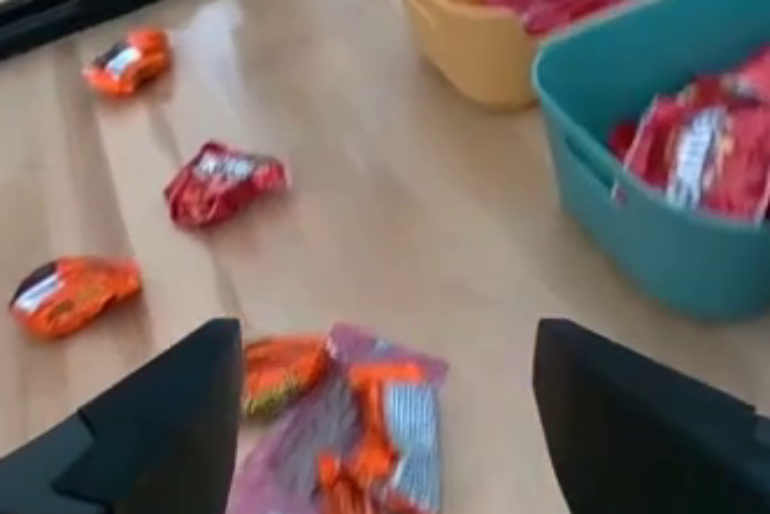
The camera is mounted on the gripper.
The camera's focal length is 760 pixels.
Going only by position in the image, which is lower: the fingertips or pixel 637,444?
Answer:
pixel 637,444
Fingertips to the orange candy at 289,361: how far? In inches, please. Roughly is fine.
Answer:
9
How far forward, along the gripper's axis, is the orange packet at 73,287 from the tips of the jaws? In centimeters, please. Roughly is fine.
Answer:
27
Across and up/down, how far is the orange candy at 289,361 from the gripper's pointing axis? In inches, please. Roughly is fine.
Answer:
left 1, down 5
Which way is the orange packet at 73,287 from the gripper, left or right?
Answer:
left
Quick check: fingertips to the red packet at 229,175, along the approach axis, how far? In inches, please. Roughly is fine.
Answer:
13
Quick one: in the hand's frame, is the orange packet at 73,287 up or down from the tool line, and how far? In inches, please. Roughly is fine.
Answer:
down 5
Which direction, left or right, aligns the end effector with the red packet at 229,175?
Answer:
left
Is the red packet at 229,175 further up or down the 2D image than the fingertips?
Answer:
up
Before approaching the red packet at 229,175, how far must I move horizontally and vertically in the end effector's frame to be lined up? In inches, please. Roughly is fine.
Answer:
left 3, down 3
